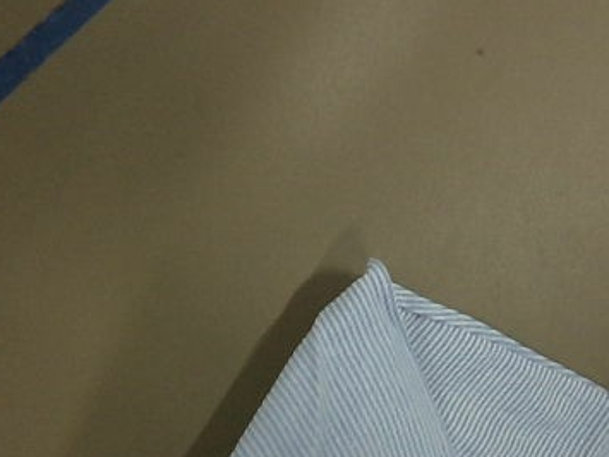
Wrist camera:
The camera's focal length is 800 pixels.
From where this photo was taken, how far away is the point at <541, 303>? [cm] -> It's about 34.1 cm away.
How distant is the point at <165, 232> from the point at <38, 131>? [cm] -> Estimated: 5.3 cm.
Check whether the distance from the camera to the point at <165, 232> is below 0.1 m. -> No.
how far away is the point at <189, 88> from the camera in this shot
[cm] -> Looks like 29.3 cm.
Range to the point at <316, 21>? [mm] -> I'd estimate 319 mm.
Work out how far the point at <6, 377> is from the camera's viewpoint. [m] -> Close to 0.250 m.
